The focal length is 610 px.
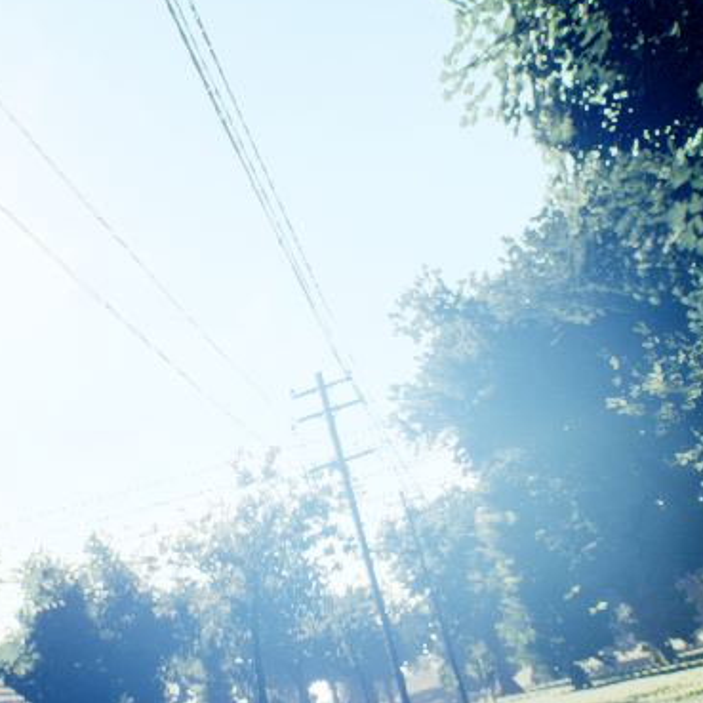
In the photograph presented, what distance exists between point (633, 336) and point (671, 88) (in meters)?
26.0

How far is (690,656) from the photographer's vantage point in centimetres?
6629

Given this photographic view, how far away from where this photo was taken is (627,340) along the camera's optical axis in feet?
152

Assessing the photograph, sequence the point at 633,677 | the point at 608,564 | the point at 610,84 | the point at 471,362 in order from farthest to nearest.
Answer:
1. the point at 608,564
2. the point at 633,677
3. the point at 471,362
4. the point at 610,84

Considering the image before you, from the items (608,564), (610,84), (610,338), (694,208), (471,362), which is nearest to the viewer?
(694,208)

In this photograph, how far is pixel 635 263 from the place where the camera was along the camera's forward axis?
2638 cm

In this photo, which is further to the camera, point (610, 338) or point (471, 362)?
point (471, 362)

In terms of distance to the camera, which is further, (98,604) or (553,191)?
(98,604)

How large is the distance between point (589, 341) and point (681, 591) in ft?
153

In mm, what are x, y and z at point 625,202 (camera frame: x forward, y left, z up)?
(20988, -8594, 4571)

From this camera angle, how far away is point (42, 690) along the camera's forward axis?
51.2 m

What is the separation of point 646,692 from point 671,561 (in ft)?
138

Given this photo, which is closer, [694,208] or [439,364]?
[694,208]

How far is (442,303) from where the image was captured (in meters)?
50.6

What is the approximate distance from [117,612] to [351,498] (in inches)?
2133

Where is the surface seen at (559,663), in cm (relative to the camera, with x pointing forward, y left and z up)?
(5334, -1788, -2769)

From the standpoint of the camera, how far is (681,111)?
21.6 metres

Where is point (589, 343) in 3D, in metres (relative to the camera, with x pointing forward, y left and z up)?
(46.15, -16.81, 0.18)

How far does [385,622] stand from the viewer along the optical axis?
15.6m

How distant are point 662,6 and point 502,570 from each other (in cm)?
5087

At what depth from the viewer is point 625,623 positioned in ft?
251

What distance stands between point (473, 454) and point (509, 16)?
29.0 meters

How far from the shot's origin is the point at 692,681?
1360 inches
